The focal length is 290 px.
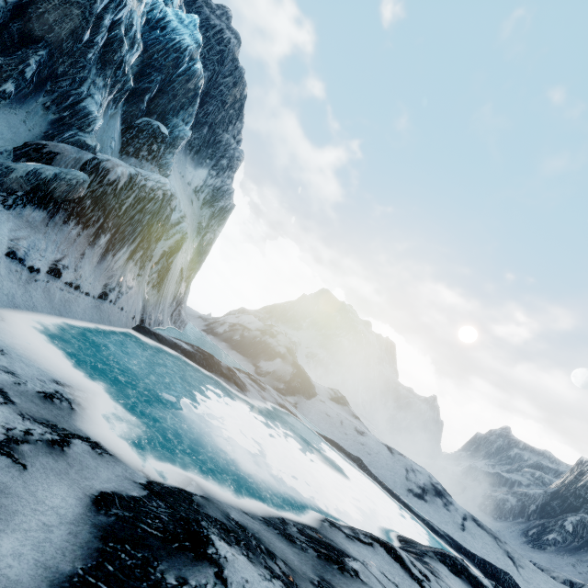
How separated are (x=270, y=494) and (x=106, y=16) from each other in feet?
50.6

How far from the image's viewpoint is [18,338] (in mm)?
6133

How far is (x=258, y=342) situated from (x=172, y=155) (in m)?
25.7

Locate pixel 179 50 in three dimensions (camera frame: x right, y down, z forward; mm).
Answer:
(-5040, -10707, 12953)

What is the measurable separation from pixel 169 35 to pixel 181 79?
160 centimetres

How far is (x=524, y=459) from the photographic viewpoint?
65.7m

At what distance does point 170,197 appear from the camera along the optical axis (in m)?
13.0

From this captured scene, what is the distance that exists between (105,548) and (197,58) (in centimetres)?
1794

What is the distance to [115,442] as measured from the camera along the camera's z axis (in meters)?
5.28

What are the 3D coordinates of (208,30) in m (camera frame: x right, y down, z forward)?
(-6.97, -21.35, 23.84)

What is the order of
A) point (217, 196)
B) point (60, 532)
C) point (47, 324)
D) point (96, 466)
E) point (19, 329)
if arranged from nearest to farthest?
1. point (60, 532)
2. point (96, 466)
3. point (19, 329)
4. point (47, 324)
5. point (217, 196)

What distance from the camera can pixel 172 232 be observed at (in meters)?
16.4

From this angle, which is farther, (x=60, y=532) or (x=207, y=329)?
(x=207, y=329)

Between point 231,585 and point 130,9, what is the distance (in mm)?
15734

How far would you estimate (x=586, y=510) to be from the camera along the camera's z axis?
3872 centimetres

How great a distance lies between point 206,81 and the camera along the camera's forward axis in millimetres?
23969

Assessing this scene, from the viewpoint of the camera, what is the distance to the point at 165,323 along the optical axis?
67.6ft

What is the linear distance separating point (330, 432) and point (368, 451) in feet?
13.1

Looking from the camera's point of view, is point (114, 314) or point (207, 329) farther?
point (207, 329)

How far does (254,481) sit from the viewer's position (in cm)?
830

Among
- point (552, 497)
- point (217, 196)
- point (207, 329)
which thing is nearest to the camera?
point (217, 196)

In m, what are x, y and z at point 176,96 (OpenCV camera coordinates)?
(-5.45, -9.21, 13.68)

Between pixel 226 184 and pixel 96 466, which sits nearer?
pixel 96 466
